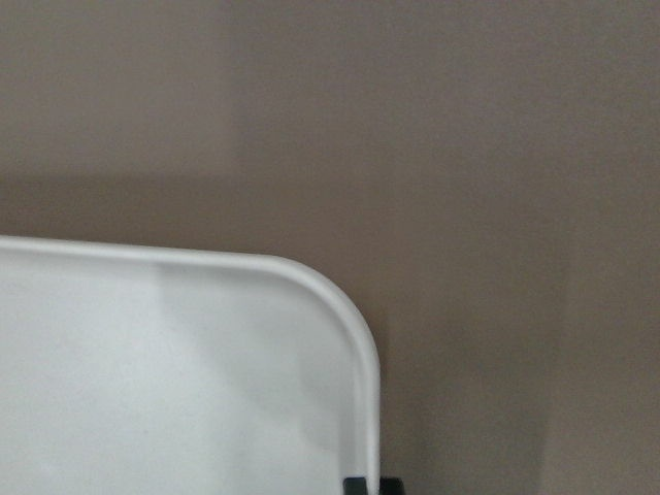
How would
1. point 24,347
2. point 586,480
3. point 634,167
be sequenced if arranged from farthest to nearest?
point 24,347
point 586,480
point 634,167

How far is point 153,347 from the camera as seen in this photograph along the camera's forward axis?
18.2 centimetres

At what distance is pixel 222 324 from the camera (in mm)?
176

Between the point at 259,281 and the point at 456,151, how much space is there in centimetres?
8.1

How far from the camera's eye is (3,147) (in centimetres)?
20.9

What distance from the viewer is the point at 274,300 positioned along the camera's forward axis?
0.172 metres

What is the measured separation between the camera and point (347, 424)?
0.563 ft

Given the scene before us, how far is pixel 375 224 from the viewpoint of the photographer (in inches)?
6.45

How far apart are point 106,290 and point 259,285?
0.062 meters

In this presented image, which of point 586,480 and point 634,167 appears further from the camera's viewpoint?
point 586,480

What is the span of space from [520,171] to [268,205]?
3.39 inches

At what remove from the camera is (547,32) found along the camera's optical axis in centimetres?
13.5

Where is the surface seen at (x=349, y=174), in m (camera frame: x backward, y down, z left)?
(-0.162, -0.024, -0.006)

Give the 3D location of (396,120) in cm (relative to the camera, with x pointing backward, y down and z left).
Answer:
(-15.3, -4.0, -2.1)

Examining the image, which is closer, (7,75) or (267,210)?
(267,210)

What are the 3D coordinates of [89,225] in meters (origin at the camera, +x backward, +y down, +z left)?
(-0.205, -0.009, 0.104)

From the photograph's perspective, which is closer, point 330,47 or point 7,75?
point 330,47

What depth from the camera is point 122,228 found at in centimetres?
19.9

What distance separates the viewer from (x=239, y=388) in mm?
178

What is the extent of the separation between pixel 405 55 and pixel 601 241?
0.082 meters

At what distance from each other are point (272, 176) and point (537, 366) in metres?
0.111

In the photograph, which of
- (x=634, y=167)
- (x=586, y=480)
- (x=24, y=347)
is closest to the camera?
(x=634, y=167)

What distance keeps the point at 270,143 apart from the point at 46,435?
0.151 metres
